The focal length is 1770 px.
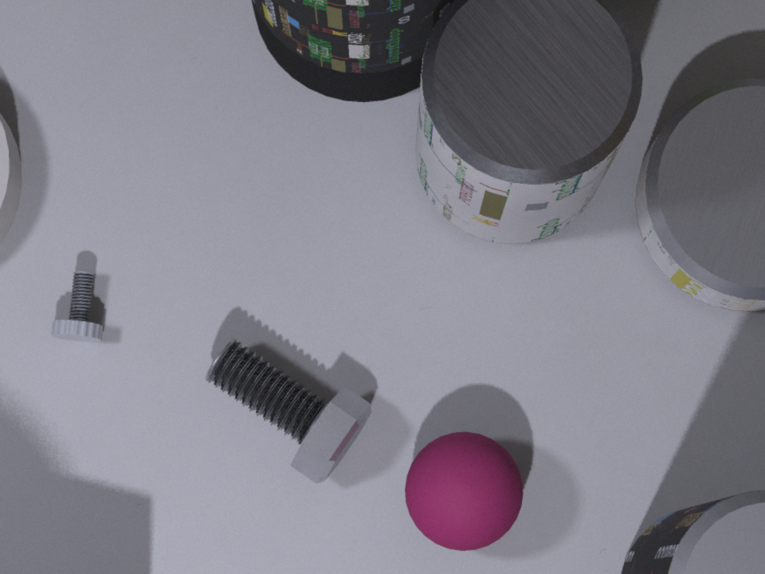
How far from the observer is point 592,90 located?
1.925 ft

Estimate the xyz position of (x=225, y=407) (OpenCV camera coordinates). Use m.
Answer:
(-0.060, 0.046, 0.679)

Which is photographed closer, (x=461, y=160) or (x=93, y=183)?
(x=461, y=160)

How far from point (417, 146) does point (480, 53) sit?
0.263 feet

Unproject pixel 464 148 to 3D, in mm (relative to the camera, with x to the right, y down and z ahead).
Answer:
(27, -46, 585)

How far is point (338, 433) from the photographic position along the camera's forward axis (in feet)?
2.12

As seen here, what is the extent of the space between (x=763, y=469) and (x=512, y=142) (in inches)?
7.12

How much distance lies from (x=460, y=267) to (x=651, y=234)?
0.07 m

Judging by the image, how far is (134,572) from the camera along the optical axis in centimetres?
66.9

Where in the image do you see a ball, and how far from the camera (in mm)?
[464, 491], 630 mm

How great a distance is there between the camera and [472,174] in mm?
597

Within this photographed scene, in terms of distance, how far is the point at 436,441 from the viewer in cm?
64.8

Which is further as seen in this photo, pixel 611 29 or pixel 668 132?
pixel 668 132

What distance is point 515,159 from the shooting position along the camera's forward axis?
1.912ft

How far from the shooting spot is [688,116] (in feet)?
2.17

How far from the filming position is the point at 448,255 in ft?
2.26

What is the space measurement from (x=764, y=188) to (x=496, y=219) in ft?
0.34

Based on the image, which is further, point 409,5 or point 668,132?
point 668,132
